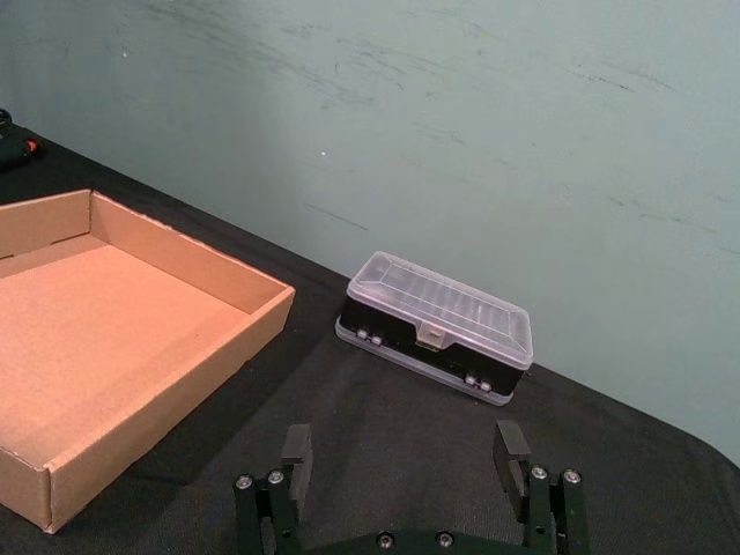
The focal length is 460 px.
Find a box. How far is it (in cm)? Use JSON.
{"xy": [409, 315], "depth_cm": 35.3}
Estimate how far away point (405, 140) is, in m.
0.672
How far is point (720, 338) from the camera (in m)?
0.616
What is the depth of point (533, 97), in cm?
59.5
